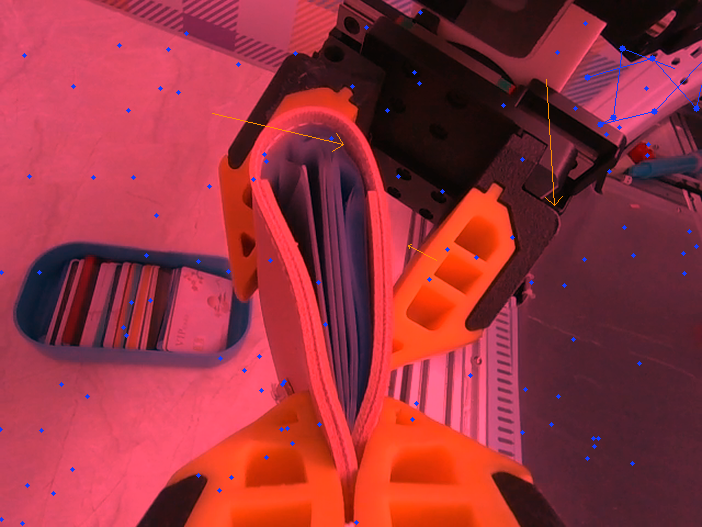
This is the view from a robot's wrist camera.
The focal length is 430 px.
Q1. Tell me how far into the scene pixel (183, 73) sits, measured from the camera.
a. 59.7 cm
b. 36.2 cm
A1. a

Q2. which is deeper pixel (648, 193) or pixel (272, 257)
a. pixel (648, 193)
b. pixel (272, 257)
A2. a

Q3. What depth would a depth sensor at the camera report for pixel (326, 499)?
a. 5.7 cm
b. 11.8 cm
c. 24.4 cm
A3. a

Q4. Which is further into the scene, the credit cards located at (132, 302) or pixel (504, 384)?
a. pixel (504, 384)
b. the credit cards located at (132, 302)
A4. a

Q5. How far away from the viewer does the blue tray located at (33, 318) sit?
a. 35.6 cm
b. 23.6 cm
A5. a

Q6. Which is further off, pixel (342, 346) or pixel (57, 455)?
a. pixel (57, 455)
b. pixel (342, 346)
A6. a

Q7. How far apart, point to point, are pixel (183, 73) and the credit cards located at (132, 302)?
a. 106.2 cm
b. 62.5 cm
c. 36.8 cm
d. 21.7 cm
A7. c

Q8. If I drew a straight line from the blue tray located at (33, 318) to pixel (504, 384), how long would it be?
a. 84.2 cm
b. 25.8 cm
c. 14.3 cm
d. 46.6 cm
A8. d

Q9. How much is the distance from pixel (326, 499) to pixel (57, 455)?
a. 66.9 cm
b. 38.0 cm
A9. b

